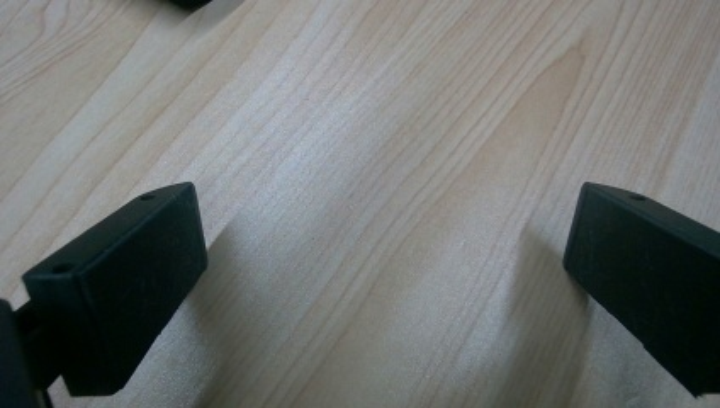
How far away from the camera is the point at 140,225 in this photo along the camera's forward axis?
0.207ft

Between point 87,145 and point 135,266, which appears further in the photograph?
point 87,145

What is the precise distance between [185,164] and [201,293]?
0.124 feet

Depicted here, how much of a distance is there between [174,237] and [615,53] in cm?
14.4

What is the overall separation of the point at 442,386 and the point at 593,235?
0.154ft

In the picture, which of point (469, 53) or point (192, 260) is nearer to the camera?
point (192, 260)

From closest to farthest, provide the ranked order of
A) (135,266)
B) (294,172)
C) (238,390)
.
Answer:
(135,266) < (238,390) < (294,172)

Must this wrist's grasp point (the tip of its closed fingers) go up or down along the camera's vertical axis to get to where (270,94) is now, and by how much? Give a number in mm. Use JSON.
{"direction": "up", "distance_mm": 36}

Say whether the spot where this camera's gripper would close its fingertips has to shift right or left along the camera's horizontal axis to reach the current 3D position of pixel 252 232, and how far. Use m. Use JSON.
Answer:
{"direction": "left", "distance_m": 0.039}

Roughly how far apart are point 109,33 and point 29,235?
0.236 feet

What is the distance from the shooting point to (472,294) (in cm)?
9.2

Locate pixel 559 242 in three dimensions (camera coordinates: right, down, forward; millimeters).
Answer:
(53, 10, 97)

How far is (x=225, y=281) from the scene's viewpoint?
93 mm

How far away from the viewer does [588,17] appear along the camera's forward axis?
0.129 m

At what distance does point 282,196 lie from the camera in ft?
0.334

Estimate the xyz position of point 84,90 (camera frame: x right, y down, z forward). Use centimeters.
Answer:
(-8.7, -3.6, 11.5)

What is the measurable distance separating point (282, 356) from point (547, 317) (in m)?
0.065

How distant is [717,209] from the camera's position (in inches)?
3.98

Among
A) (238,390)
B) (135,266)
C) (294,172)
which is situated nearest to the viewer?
(135,266)

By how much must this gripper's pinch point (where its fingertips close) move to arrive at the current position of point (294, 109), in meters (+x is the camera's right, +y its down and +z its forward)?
(-0.030, -0.031, 0.001)

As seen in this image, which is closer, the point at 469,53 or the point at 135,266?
the point at 135,266

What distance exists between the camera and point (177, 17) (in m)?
0.127

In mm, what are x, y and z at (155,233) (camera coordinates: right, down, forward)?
(-37, 5, 67)

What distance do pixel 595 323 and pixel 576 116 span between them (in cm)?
6.1

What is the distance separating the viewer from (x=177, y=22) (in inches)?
4.98

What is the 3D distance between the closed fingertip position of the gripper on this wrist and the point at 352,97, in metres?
0.037

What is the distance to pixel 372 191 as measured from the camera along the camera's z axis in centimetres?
10.3
